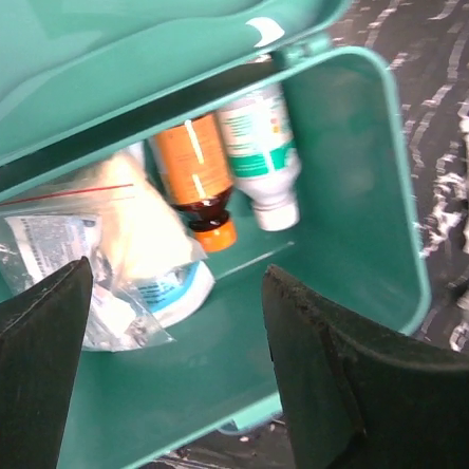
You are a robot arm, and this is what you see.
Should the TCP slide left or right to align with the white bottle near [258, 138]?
right

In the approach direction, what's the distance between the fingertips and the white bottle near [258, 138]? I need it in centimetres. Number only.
11.7

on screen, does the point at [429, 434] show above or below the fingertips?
below

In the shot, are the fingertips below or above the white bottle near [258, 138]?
below

